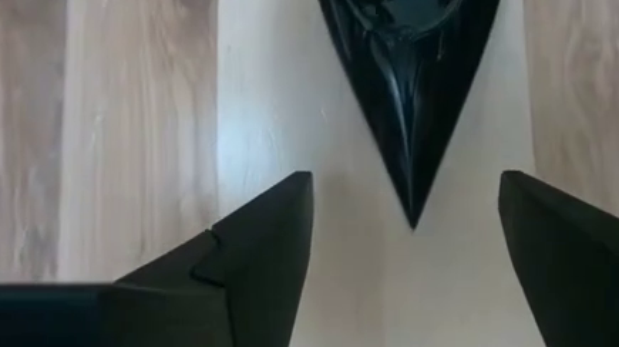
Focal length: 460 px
> From the hand camera, give the teardrop plate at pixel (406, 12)'s vertical offset from the gripper centerline. Answer in centimetres. A rough figure will do.
up: 4
